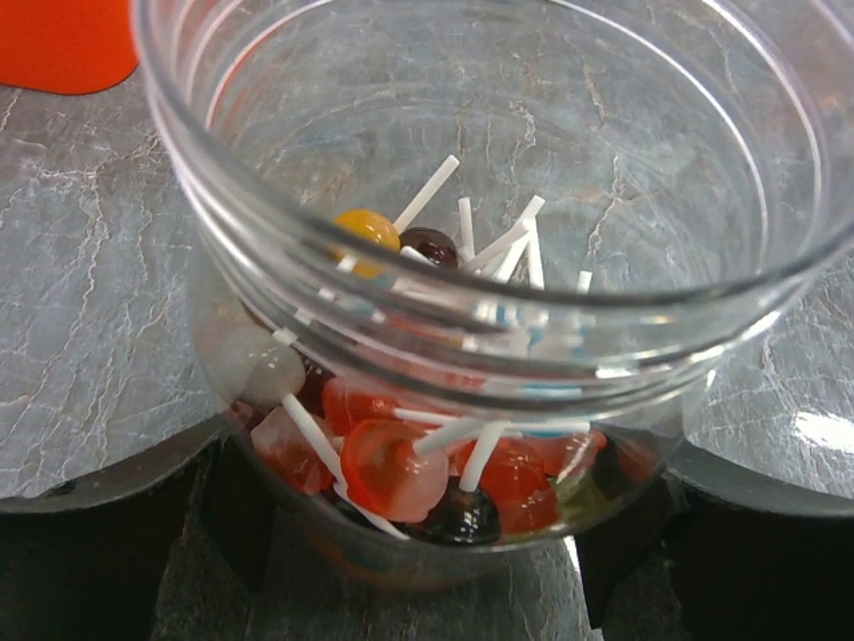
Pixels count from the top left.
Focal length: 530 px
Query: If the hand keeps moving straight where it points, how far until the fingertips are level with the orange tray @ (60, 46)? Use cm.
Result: 12.4cm
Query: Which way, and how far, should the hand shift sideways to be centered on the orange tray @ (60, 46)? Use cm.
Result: 13.9cm left
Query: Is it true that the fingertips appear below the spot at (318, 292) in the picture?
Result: yes
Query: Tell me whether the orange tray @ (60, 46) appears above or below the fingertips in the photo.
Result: above
